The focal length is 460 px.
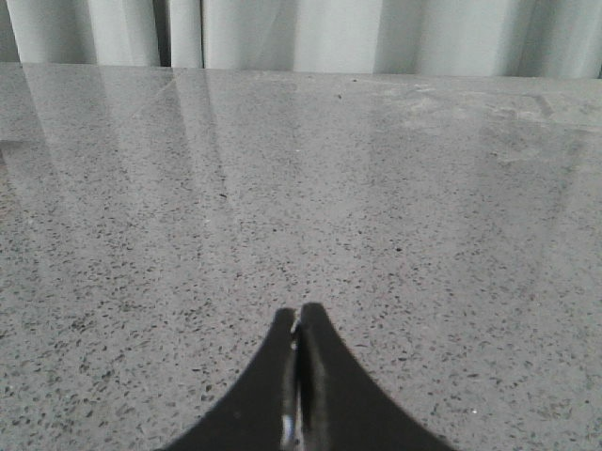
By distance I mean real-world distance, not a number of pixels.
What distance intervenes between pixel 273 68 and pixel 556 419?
21.76 inches

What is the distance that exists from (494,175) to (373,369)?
0.222m

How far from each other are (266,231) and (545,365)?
0.159 metres

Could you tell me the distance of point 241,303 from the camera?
0.224m

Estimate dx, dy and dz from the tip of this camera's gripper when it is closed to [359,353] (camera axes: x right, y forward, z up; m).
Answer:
(0.024, 0.082, -0.028)

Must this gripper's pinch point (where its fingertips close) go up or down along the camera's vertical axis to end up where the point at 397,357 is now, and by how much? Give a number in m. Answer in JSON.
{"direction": "down", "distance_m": 0.029}

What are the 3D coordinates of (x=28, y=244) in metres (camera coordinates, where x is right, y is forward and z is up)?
(-0.153, 0.265, -0.017)

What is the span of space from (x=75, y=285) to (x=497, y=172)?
11.86 inches

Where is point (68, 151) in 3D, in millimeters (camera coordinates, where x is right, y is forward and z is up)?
(-188, 382, 51)

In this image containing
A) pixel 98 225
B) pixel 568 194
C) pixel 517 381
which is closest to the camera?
pixel 517 381

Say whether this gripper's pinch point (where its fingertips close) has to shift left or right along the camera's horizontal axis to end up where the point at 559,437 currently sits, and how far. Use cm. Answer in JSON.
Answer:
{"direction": "right", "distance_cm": 9.0}

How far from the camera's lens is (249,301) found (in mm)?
227

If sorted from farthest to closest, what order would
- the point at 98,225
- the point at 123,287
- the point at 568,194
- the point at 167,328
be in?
the point at 568,194 → the point at 98,225 → the point at 123,287 → the point at 167,328

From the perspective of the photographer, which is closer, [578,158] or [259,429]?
[259,429]

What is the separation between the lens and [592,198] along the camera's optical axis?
0.323m

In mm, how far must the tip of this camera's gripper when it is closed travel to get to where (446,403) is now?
91

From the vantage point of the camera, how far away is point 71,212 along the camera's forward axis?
296mm

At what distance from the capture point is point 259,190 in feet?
1.074

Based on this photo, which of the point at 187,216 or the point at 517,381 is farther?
the point at 187,216

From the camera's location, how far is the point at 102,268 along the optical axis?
0.811 feet

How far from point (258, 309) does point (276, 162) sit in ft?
0.571

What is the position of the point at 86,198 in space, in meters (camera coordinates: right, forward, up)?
(-0.142, 0.312, 0.011)

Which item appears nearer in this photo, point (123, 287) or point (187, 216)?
point (123, 287)

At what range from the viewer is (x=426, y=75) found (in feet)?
2.022

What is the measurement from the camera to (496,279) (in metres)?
0.244

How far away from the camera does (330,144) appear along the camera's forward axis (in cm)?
40.6

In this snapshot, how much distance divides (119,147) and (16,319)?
20.8 cm
